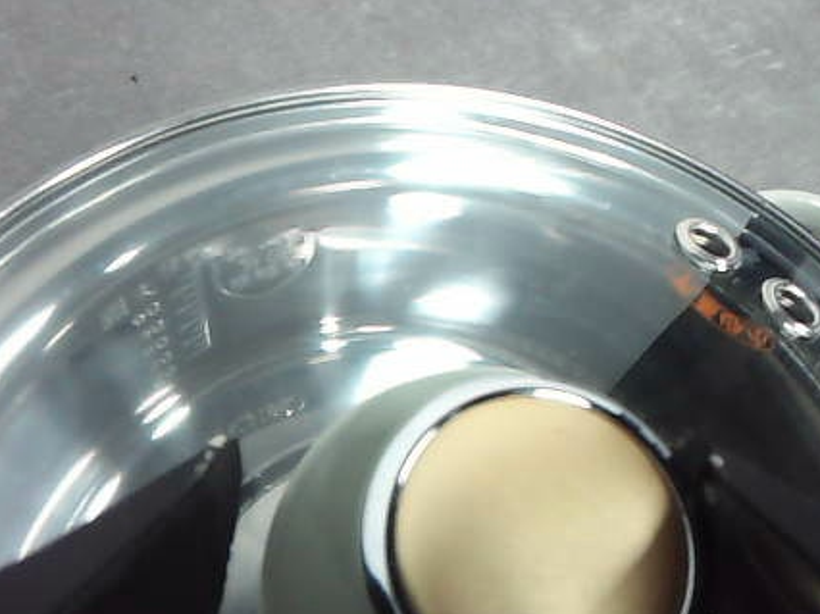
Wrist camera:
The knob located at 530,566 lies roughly 25 millimeters from the fingertips.
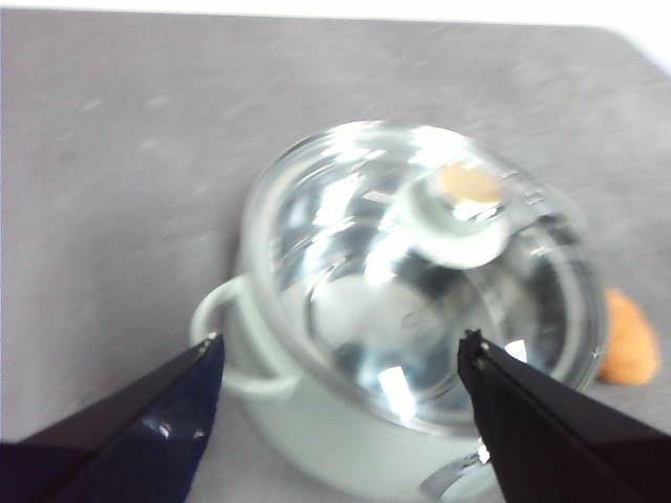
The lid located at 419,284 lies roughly 325 millimeters from the fingertips.
